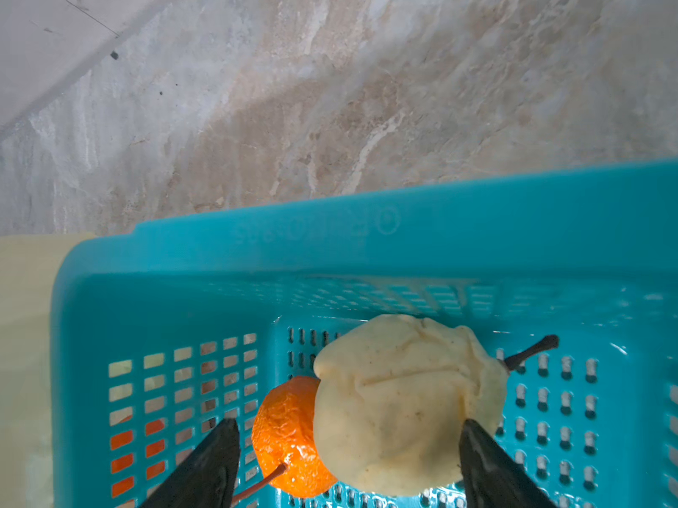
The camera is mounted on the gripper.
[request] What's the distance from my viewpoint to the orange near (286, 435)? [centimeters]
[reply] 14.1
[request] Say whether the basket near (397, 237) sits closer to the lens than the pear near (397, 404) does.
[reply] Yes.
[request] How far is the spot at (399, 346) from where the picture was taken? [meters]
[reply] 0.107
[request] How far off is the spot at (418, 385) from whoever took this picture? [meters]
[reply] 0.097
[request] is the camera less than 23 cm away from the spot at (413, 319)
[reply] Yes.
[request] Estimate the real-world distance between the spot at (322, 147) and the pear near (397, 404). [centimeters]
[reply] 14.7
